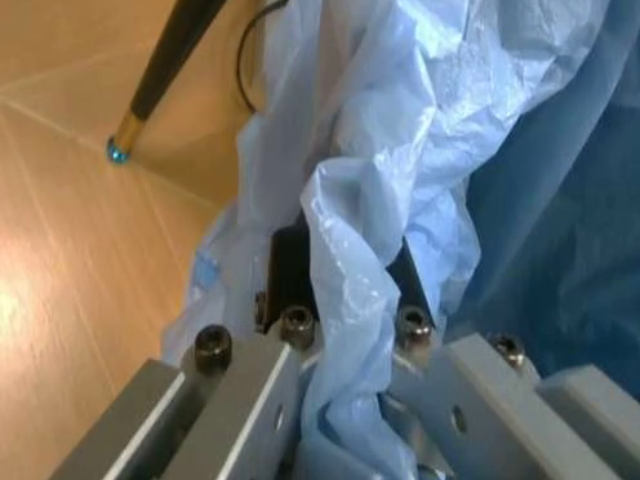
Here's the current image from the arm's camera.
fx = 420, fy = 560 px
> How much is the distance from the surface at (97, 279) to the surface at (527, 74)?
I get 54.4 cm.
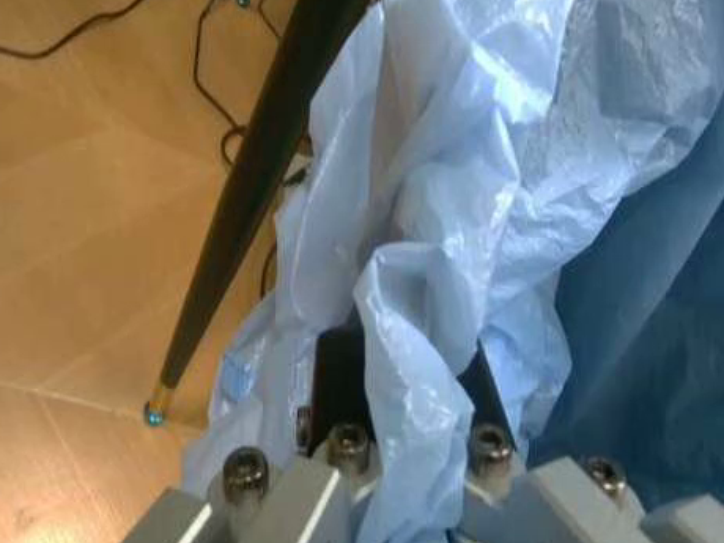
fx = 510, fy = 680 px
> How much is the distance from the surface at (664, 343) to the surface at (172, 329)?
I get 75.8 cm.
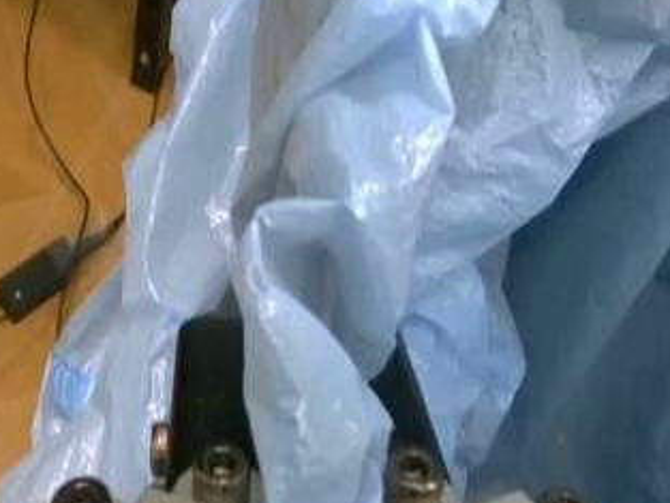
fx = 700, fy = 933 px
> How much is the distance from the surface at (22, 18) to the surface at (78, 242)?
I get 45.4 cm.
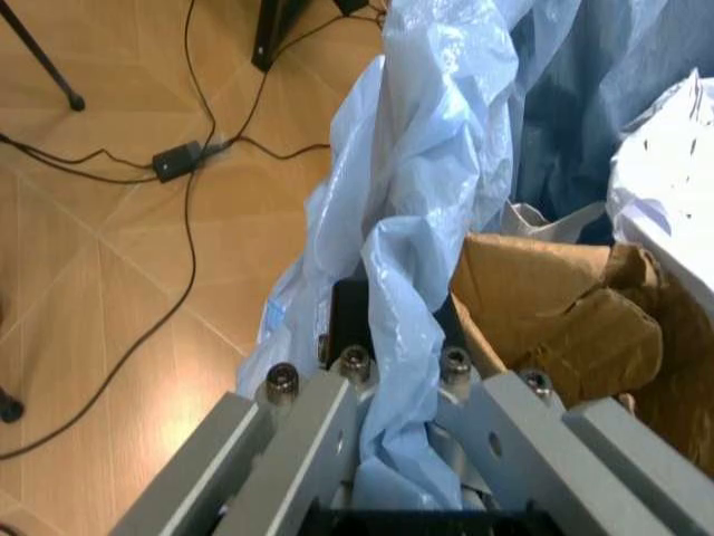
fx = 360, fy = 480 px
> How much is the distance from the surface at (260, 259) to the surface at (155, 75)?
I get 52.0 cm.
